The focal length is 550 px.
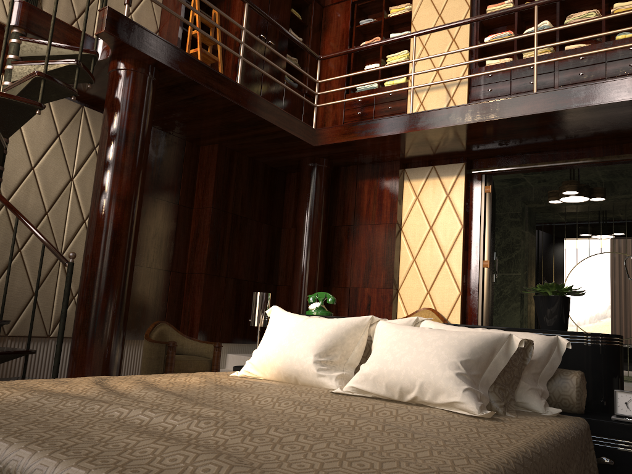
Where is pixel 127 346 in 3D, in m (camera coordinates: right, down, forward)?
(-1.55, 0.90, 4.51)

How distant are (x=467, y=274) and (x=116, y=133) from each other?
313 cm

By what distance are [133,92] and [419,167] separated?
8.96 feet

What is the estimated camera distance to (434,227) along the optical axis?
196 inches

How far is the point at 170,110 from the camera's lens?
14.3 ft

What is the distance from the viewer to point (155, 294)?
15.6 feet

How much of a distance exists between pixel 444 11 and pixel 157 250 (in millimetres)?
3534

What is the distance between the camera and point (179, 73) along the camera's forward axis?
368 cm

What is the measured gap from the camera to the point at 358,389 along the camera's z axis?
182 centimetres

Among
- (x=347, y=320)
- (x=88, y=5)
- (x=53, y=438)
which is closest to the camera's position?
(x=53, y=438)

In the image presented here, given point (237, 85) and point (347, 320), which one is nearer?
point (347, 320)

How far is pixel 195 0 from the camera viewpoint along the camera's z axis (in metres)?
4.73

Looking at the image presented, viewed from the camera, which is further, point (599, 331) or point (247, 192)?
point (599, 331)

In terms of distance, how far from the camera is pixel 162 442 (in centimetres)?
96

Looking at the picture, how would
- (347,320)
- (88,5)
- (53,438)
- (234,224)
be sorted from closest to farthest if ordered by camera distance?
(53,438) < (347,320) < (88,5) < (234,224)

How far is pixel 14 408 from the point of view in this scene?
1.23 metres

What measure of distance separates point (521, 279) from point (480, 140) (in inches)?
86.4

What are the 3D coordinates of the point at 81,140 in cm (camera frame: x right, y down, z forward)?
(-180, -74, 420)

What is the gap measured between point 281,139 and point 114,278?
210 centimetres

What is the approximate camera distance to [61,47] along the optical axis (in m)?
3.31

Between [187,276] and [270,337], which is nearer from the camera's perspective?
[270,337]

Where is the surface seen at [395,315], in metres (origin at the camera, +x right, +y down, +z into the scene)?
(0.73, 0.72, 5.03)

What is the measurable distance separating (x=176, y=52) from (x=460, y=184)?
2.68 m
